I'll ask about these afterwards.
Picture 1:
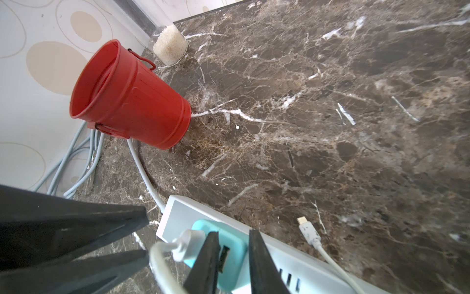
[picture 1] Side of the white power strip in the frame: right.
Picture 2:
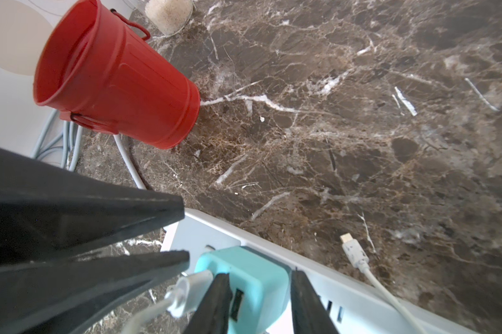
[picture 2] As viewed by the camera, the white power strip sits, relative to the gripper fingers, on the right.
